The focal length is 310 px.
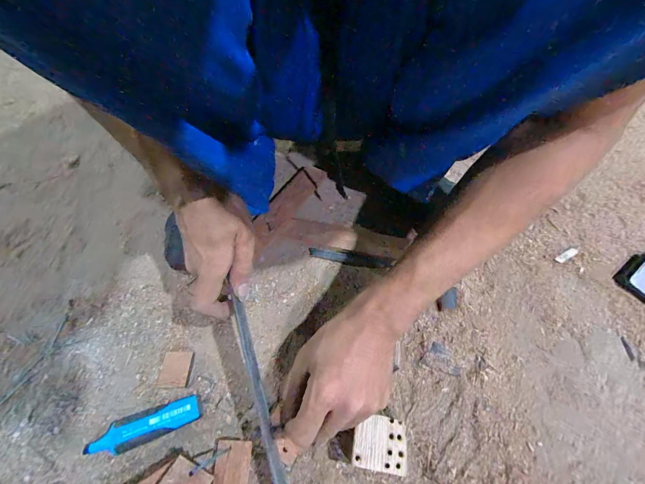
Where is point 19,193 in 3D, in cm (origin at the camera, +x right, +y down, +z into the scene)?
(-46.7, -7.5, 47.4)

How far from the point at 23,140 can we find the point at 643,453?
971 millimetres

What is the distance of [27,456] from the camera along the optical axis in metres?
0.285

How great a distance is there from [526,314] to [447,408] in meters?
0.156

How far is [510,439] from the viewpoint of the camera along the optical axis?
0.296 m

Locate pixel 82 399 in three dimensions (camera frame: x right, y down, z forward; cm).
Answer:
(-24.4, 16.0, 31.2)

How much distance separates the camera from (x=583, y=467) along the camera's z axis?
0.292 meters

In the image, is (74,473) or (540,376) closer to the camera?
(74,473)

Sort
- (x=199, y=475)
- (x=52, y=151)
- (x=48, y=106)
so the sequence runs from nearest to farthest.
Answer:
(x=199, y=475), (x=52, y=151), (x=48, y=106)

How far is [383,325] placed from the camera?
0.902ft

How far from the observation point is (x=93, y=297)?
374 mm

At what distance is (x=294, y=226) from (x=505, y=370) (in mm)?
303

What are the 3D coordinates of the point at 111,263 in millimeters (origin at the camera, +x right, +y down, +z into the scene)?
(-276, 28, 402)

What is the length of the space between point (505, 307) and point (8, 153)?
825mm

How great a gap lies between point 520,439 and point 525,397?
0.141 ft

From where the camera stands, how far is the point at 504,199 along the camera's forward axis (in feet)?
0.851

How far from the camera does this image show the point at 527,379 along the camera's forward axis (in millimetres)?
332

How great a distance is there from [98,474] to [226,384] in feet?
0.415

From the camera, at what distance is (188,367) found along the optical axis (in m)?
0.323

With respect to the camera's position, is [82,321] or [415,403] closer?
[415,403]

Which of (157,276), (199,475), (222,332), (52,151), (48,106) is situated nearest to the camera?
(199,475)

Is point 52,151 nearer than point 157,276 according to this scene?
No

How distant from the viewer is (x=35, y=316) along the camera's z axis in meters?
0.361
